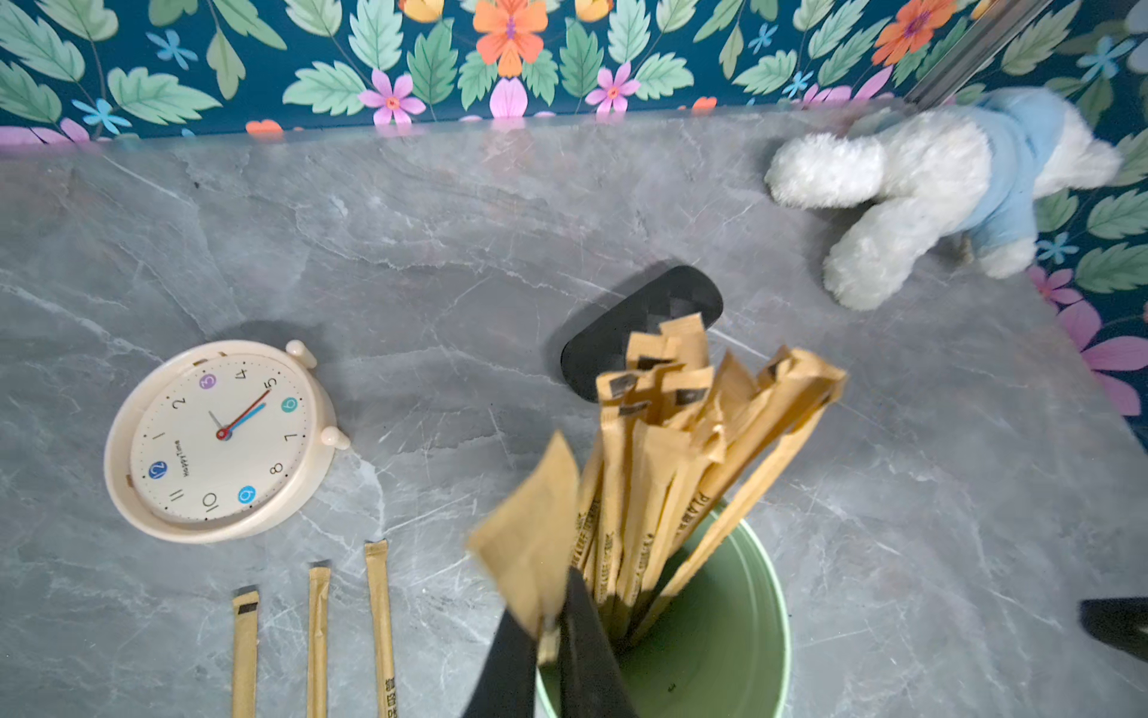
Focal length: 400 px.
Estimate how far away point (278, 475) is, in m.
0.266
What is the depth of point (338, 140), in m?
0.401
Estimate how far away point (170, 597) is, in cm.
25.6
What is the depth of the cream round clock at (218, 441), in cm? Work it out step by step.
Actual size ≈ 12.9 cm
Endpoints: (181, 353), (257, 533)
Size in the image = √((257 - 181)² + (533 - 353)²) = 195 px
Distance = focal length · actual size / size in the image = 400 · 12.9 / 195 = 26.5 cm
